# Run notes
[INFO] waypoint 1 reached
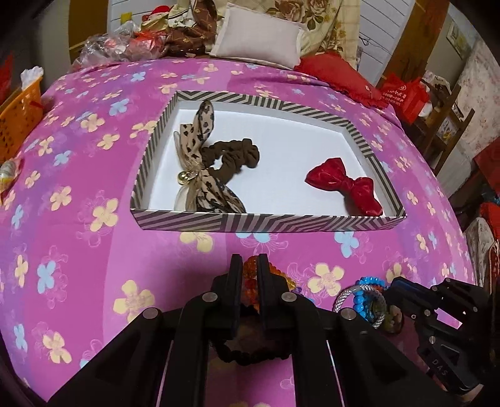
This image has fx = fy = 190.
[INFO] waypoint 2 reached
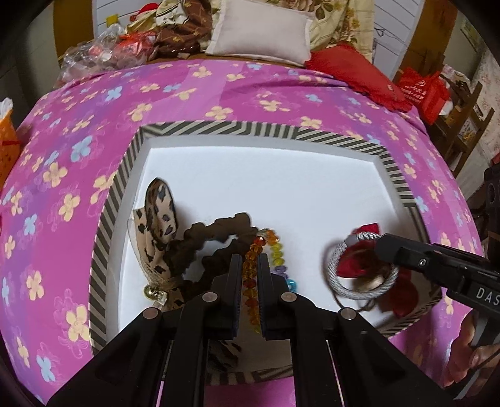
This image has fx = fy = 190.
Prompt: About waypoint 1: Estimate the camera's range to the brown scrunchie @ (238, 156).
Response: 216mm or so.

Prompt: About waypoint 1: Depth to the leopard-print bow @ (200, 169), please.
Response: Depth: 189mm.

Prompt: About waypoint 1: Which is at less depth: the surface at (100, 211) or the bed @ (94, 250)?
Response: The bed @ (94, 250), by the look of it.

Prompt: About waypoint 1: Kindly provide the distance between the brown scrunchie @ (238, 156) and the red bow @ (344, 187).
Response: Around 143mm.

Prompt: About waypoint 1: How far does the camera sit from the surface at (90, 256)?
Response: Roughly 135mm from the viewpoint.

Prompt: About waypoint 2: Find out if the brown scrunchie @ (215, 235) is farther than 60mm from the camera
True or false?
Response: true

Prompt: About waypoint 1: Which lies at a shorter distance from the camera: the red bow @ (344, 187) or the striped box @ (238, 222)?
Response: The striped box is closer to the camera.

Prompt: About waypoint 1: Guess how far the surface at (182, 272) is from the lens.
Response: The camera is 152mm from the surface at (182, 272).

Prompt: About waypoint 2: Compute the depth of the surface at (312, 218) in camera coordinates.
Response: Its depth is about 184mm.

